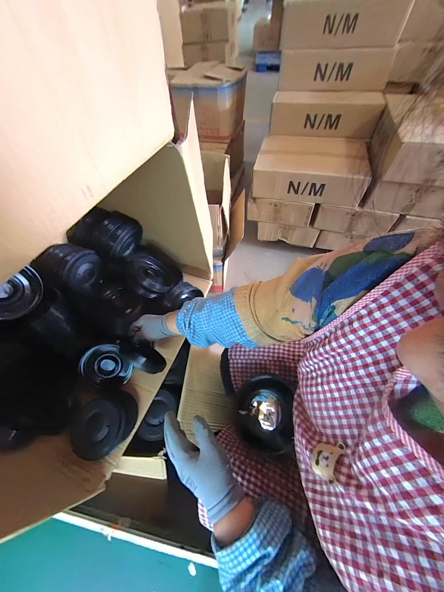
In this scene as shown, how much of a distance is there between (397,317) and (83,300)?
643 mm

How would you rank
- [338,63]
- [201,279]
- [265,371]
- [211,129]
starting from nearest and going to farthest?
1. [265,371]
2. [201,279]
3. [338,63]
4. [211,129]

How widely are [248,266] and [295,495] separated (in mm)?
1454

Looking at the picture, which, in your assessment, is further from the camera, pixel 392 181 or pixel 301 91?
pixel 301 91

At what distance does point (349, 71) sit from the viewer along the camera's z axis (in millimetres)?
1500

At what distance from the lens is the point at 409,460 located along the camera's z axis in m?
0.165

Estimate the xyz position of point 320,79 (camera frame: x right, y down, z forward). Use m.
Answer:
(0.681, -1.503, 1.476)

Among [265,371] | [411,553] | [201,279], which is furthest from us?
[201,279]

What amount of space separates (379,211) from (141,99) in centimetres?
156.8

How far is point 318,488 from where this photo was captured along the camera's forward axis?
0.861 ft

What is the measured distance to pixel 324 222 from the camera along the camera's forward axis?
4.889ft

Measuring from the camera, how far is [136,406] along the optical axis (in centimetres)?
54.0

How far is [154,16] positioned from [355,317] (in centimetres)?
39.5

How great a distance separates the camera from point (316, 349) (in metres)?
0.276

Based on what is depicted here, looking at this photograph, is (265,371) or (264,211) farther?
(264,211)

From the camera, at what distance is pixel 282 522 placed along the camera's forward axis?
27.8 centimetres

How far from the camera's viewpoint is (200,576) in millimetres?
373

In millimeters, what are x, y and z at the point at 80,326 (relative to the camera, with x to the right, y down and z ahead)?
(-374, 80, 562)

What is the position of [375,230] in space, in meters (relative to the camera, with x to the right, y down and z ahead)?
(1.048, -0.445, 1.453)

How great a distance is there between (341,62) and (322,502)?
235.3 cm

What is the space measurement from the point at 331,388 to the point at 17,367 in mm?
646

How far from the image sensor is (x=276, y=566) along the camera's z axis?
245 millimetres
